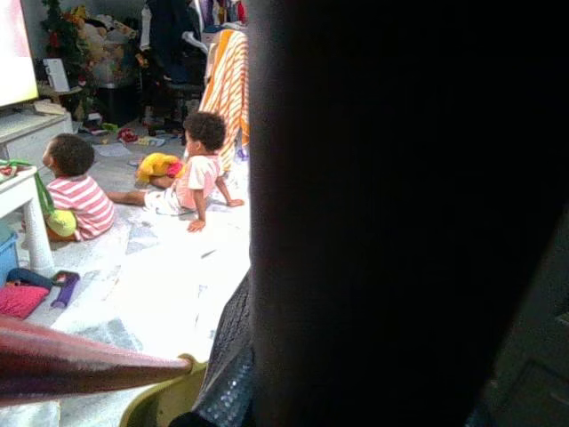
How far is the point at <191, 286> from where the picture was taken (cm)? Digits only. 128.0
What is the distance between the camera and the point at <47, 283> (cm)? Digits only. 117.5
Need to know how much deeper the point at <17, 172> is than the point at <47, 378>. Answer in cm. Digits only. 99.0
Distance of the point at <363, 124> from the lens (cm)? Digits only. 6.1
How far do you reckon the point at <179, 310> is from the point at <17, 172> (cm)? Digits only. 62.9
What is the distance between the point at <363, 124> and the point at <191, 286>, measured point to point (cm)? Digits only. 129.8
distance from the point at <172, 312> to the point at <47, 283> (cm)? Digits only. 42.1
